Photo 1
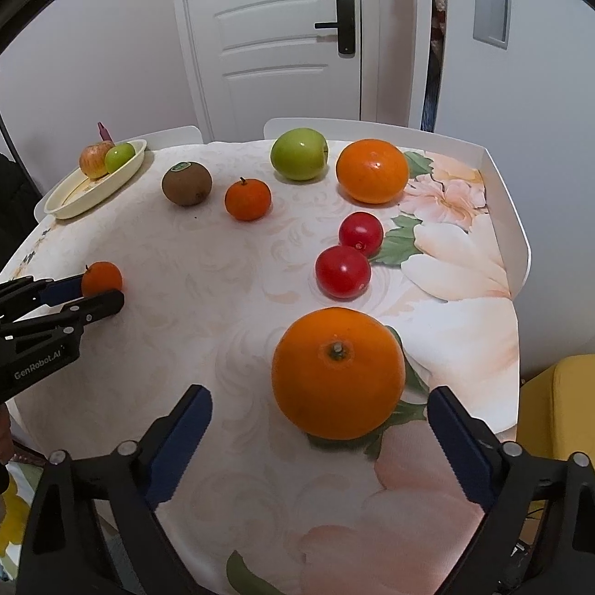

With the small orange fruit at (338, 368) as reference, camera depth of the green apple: farther.
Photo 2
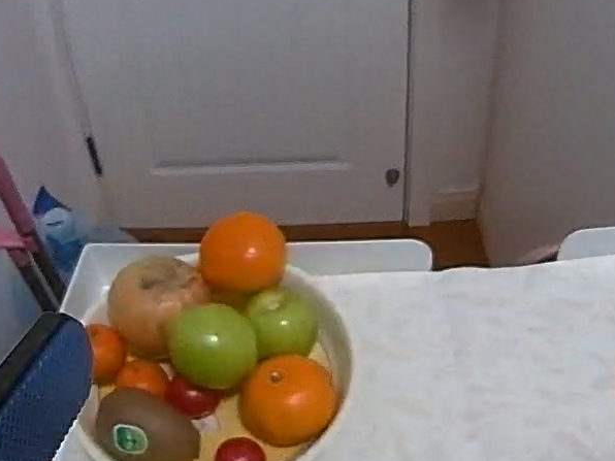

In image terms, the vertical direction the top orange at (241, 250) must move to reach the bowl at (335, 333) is down.
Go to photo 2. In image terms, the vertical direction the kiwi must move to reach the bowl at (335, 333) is up.
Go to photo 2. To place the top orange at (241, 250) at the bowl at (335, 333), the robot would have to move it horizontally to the right in the image.
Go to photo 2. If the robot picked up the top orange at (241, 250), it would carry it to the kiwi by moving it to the left in the frame.
